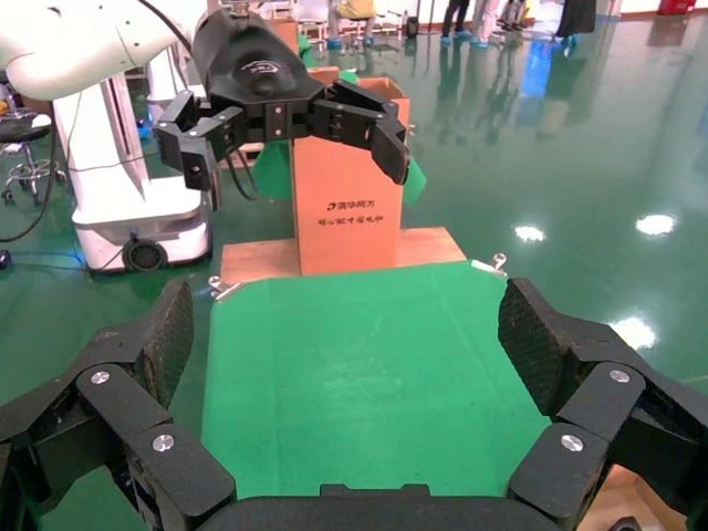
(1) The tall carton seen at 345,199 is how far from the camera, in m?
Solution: 1.742 m
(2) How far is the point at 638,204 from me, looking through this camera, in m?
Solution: 2.410 m
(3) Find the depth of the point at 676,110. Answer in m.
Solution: 3.567 m
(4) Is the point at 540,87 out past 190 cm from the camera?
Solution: yes
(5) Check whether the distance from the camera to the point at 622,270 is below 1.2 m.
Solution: no
